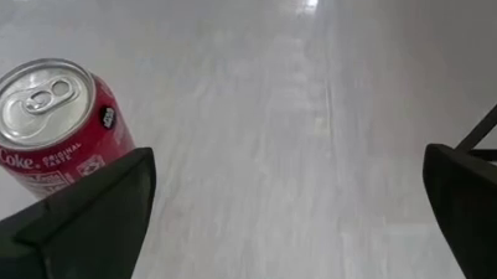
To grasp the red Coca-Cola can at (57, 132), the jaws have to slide left.
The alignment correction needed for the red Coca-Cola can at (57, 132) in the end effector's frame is 10.3 cm left and 2.3 cm down.
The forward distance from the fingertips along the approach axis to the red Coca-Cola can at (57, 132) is 7.8 cm.
